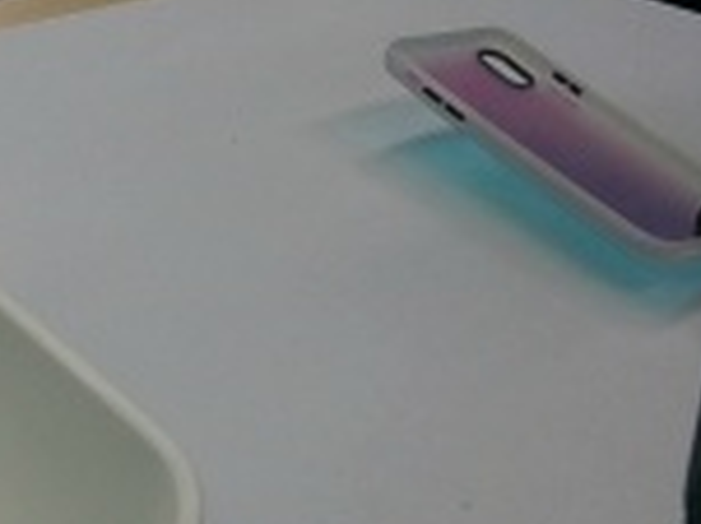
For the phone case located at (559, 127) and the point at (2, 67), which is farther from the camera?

point at (2, 67)

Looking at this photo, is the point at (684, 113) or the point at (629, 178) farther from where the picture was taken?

point at (684, 113)

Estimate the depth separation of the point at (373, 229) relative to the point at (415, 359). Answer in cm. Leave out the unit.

6.5

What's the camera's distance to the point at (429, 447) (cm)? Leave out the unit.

29.7

